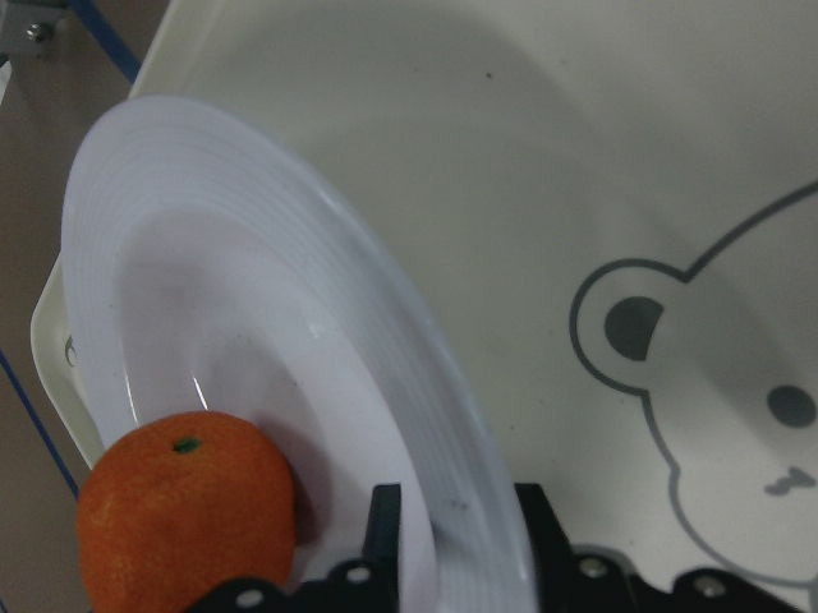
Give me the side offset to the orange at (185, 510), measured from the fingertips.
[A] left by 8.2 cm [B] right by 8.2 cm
A
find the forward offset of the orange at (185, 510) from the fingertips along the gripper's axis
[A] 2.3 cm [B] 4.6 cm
A
